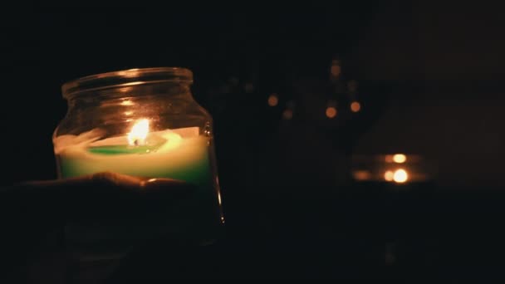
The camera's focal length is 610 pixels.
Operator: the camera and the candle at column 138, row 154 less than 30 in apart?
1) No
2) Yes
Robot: 2
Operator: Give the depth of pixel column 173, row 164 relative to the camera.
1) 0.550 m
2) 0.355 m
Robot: 2
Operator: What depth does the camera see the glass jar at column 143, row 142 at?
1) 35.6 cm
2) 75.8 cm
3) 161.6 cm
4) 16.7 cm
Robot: 1
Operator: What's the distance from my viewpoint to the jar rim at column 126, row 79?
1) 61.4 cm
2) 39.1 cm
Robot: 2
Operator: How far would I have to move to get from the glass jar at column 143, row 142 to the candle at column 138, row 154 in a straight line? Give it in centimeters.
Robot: 0.9 cm
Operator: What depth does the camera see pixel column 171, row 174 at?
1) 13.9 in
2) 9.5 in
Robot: 1
